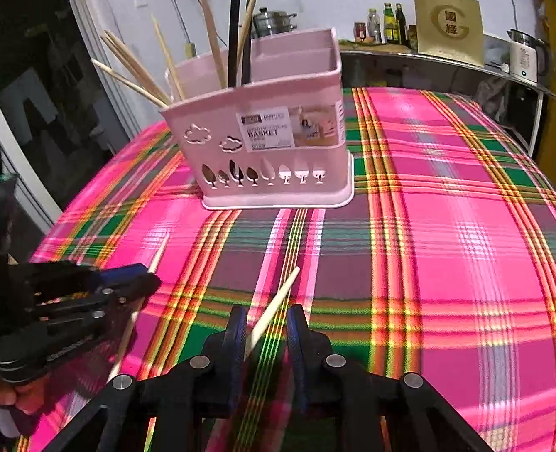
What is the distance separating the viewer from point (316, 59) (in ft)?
0.549

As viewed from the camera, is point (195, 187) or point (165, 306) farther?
point (195, 187)

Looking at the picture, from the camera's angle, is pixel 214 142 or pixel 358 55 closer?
pixel 214 142

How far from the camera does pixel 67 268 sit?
15.3 centimetres

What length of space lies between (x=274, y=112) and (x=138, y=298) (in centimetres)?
17.8

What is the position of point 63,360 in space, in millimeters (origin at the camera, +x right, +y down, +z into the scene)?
(-113, 68, 84)

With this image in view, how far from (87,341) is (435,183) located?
11.52 inches

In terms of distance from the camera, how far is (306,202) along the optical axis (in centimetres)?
21.4

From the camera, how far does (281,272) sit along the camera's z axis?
0.172 metres

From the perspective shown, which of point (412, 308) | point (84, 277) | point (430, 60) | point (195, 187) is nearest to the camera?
point (412, 308)

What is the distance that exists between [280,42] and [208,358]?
255mm

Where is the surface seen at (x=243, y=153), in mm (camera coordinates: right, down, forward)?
(-27, -58, 197)

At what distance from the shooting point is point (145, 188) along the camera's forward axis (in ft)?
1.045

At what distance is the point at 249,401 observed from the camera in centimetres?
11.3

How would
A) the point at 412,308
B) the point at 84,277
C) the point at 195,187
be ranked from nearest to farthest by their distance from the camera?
the point at 412,308, the point at 84,277, the point at 195,187

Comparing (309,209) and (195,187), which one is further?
(195,187)

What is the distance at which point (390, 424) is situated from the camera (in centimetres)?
5.9

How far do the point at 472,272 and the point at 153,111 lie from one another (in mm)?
1280

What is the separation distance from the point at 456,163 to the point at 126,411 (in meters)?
0.316

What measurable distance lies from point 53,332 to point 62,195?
292.3cm

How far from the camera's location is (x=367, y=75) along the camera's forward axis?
114.3 centimetres

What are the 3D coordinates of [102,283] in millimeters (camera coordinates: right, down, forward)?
(-132, 41, 156)

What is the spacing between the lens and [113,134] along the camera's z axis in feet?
5.059
